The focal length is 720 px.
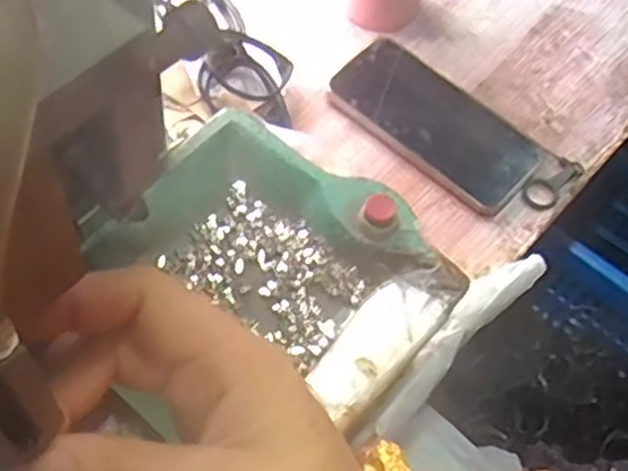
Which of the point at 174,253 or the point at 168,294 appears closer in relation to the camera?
the point at 168,294

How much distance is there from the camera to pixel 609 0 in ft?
2.168

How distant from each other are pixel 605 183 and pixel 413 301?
76.4cm

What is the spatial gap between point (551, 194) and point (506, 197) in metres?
0.034

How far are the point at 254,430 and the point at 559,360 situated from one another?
0.800m

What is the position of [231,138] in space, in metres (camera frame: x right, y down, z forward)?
(-0.053, -0.058, 0.454)

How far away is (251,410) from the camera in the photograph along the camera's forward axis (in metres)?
0.202

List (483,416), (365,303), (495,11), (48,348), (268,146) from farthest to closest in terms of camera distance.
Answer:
1. (483,416)
2. (495,11)
3. (268,146)
4. (365,303)
5. (48,348)

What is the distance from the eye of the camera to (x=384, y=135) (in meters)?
0.552

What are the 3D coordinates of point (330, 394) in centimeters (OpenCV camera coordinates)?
(0.8, 8.5, 37.2)

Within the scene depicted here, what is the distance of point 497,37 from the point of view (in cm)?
63.4

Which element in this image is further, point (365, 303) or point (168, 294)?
point (365, 303)

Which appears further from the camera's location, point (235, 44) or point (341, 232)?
point (235, 44)

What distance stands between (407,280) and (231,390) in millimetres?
229

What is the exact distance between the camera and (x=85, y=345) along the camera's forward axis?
20.8 cm

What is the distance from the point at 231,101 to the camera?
0.527 m

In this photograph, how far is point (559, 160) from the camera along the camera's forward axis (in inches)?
22.29

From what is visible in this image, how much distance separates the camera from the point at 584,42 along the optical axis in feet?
2.084

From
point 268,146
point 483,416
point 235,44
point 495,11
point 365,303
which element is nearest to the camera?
point 365,303

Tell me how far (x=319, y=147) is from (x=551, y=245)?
20.18 inches

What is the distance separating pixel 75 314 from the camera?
7.88 inches

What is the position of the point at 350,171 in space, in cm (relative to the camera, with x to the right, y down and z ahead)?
(2.5, -4.4, 54.0)

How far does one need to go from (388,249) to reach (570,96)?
26.4 centimetres
